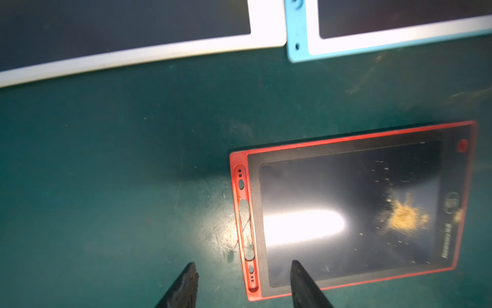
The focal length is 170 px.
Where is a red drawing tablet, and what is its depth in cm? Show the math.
Location: (354, 205)
Edges: (351, 136), (370, 281)
Apparent size = sqrt((370 - 351)^2 + (281 - 136)^2) = 146 px
Real size ≈ 14.6 cm
Distance from the camera = focal length * real size / apparent size = 170 * 14.6 / 146 = 17.0 cm
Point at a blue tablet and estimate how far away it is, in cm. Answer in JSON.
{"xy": [332, 28], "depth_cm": 13.2}
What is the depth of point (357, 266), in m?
0.176
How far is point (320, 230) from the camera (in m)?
0.166
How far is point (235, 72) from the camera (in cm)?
13.7
